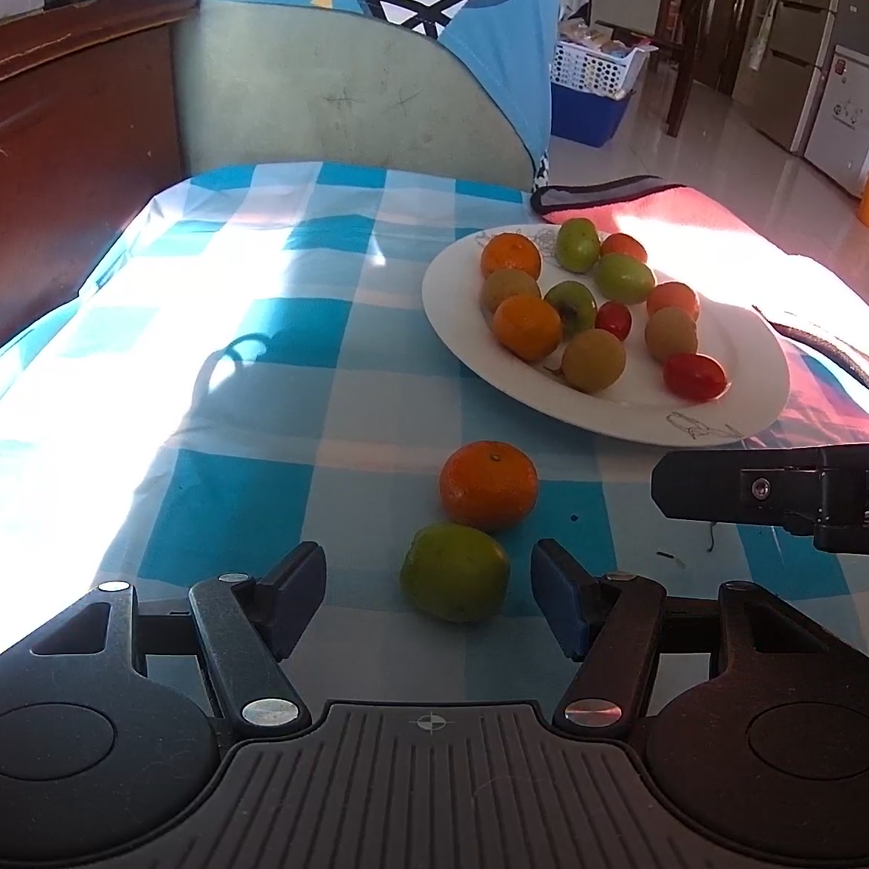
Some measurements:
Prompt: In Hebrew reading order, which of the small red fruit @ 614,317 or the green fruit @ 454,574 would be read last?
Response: The green fruit

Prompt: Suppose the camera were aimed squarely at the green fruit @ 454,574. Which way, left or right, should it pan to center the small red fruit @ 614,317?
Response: Right

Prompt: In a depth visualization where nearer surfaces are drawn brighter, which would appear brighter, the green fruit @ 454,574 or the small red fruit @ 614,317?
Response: The green fruit

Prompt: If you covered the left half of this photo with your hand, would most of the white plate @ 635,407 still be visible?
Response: Yes

